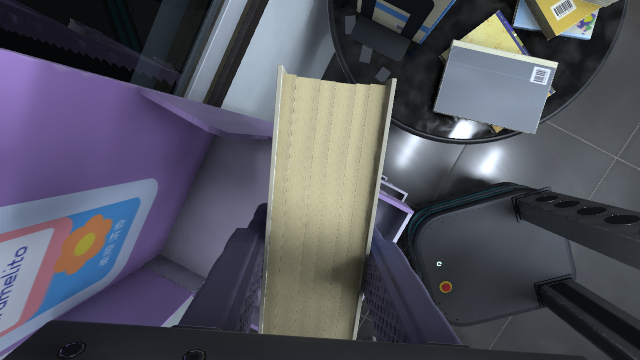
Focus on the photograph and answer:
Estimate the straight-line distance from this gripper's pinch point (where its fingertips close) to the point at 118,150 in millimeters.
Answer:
178

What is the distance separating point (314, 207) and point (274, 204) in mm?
19

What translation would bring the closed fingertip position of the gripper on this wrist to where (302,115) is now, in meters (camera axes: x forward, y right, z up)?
(-0.071, -0.003, 0.058)

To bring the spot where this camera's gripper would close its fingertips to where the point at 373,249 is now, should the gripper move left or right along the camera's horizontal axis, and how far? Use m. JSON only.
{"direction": "right", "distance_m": 0.031}

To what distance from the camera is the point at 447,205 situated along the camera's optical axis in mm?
1259

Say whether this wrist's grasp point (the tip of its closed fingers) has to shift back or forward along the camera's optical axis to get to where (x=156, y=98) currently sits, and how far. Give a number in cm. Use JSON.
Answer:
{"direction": "forward", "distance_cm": 3.5}

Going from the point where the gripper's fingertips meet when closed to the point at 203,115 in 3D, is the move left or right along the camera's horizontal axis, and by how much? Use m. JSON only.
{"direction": "left", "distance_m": 0.096}

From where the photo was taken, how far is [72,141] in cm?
20.7

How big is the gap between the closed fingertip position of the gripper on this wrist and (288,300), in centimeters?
6.0

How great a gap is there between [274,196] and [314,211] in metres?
0.020

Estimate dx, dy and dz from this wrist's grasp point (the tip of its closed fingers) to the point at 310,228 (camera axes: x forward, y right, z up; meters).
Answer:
(-0.059, 0.000, 0.007)

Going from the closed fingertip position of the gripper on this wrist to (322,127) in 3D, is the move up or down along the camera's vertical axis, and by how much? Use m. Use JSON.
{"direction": "up", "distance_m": 0.053}

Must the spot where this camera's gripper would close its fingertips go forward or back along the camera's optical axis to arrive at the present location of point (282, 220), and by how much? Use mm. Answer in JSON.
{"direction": "back", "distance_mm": 60}

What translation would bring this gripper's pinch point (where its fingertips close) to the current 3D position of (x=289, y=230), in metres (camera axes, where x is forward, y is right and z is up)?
(-0.059, -0.010, 0.006)

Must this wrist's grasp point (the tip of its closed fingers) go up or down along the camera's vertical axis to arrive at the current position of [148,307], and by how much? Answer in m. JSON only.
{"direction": "down", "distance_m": 0.116}

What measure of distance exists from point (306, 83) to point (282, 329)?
0.400 ft

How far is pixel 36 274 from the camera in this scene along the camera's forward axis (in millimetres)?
237

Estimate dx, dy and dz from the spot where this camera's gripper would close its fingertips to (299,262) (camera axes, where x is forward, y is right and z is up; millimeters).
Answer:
(-55, -5, -11)

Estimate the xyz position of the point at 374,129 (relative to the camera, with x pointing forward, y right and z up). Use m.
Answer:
(0.138, 0.024, 0.023)

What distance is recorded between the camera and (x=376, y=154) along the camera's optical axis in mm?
141
